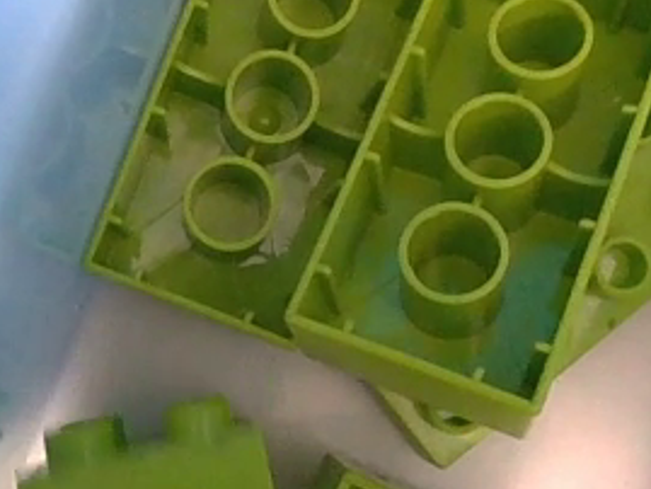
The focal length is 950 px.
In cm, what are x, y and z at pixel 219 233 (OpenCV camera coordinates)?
(-1.5, -0.1, 13.4)

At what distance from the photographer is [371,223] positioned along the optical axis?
0.13 meters

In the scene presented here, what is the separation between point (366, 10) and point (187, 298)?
49 mm

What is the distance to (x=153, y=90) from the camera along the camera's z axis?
0.428ft

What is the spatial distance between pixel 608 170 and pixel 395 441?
0.06 m

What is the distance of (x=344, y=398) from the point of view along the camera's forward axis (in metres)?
0.15

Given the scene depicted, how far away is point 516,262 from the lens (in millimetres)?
129

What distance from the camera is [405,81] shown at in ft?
0.42

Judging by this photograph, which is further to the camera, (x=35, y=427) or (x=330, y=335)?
(x=35, y=427)

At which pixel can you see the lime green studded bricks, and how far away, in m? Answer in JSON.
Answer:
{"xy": [388, 156], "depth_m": 0.132}

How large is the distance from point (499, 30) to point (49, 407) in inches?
3.45

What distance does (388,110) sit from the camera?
0.13 m

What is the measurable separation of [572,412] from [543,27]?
64mm

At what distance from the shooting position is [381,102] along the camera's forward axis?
0.411ft

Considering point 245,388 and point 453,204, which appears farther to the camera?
point 245,388

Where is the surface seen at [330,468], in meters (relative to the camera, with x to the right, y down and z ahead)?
(0.001, 0.034, 0.144)

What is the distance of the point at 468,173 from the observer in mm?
123

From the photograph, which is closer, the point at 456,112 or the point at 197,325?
the point at 456,112
